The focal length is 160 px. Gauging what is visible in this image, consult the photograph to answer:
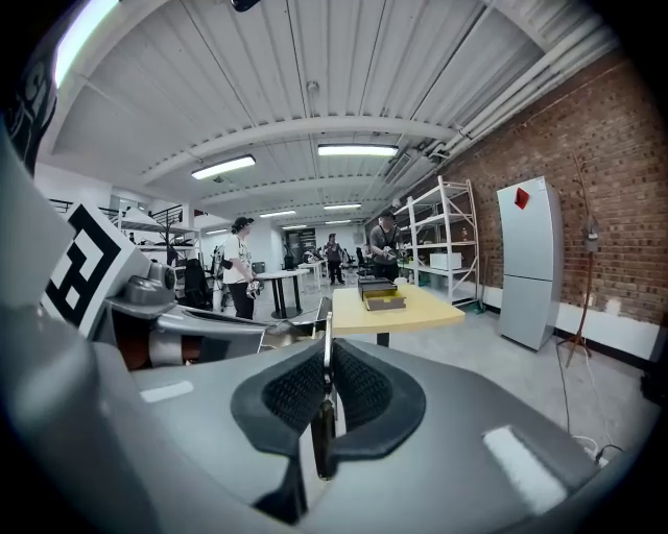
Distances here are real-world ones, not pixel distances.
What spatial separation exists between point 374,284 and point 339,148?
15.771ft

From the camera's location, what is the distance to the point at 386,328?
4.248 ft

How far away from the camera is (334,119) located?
3972mm

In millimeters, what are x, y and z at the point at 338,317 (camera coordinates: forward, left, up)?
(1568, -52, -558)

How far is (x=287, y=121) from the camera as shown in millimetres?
3937

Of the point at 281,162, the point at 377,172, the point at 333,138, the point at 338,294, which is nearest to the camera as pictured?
the point at 338,294

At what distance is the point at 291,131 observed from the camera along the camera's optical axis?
13.234ft

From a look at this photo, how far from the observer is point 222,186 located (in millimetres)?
7505

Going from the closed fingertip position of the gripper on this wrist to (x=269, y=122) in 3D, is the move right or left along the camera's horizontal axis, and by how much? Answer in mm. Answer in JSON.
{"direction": "left", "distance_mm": 2077}

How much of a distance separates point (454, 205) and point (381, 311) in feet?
17.015

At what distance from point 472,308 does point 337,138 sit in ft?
26.722

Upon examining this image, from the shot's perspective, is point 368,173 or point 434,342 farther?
point 368,173

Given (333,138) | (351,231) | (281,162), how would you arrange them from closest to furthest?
1. (333,138)
2. (281,162)
3. (351,231)

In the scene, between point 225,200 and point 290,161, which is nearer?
point 290,161

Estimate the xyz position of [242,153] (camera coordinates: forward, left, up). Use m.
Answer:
(5.218, 3.775, 4.558)

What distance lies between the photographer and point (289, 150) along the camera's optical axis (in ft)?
18.793

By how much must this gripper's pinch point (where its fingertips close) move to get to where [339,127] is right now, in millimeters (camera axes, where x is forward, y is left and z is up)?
(3950, -199, 4338)

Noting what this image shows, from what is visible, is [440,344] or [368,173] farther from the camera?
[368,173]

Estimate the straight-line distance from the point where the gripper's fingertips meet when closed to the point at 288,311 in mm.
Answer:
7134

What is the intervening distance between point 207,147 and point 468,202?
32.086 ft

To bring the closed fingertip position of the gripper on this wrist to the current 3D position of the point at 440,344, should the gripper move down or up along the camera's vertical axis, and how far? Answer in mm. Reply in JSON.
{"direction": "down", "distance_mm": 2014}

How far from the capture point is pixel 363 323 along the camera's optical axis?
1375 mm

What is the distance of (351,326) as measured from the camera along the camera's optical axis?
133.4cm

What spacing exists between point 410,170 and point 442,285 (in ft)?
18.498

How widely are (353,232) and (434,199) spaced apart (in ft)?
25.673

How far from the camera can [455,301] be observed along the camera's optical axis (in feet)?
15.706

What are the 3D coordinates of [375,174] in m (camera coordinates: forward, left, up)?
(8.476, -2.468, 5.281)
